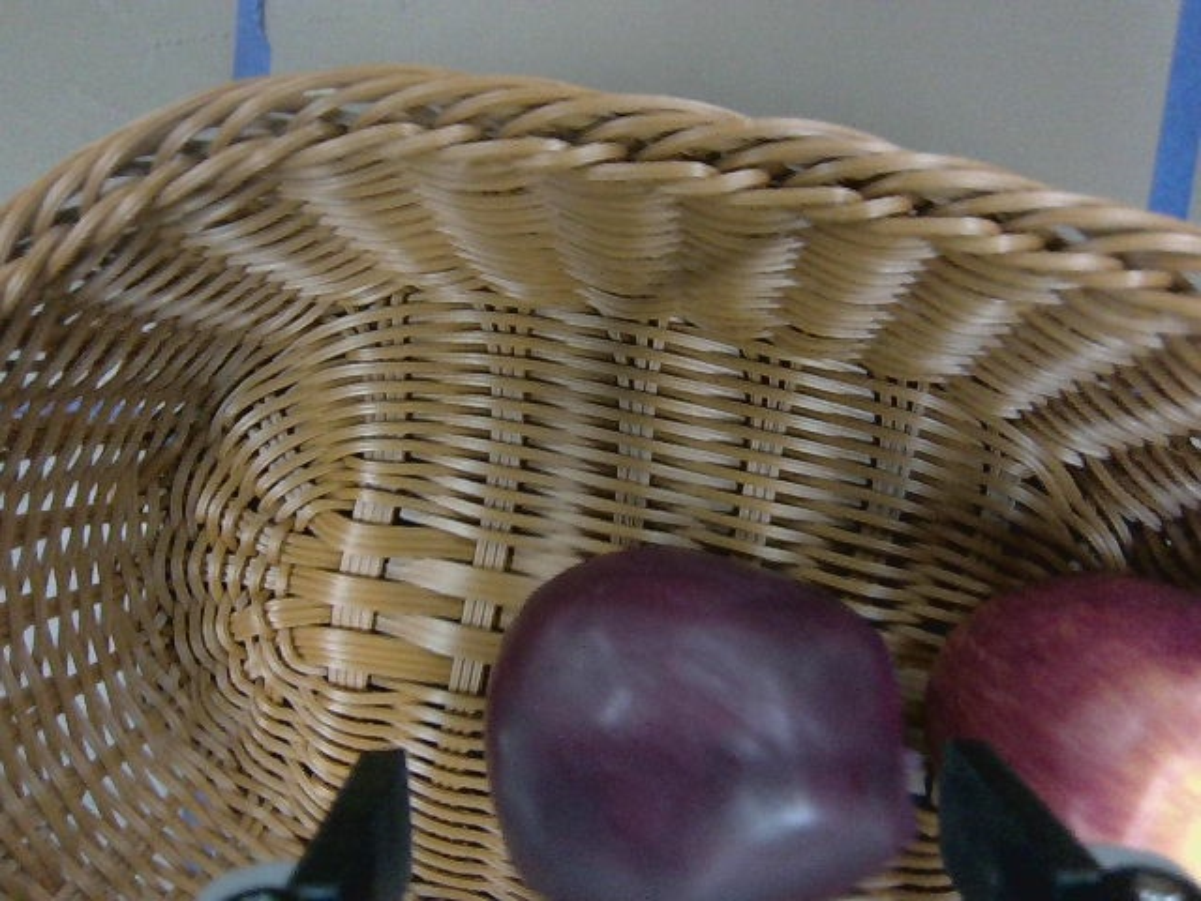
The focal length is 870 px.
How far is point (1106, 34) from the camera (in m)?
0.213
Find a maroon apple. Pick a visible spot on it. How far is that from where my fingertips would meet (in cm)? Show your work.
Where the fingertips would meet: pixel (668, 764), depth ≈ 16.0 cm
Maroon apple: pixel (695, 755), depth ≈ 16.7 cm
Ahead = object depth − fingertip depth = 16.7 − 16.0 = 0.7 cm
Right of the fingertips ≈ 0.6 cm
Down from the fingertips ≈ 0.1 cm
Total distance = √(ahead² + right² + down²) = √(0.7² + 0.6² + 0.1²) = 0.9 cm
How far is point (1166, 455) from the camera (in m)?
0.195
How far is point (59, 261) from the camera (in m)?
0.168
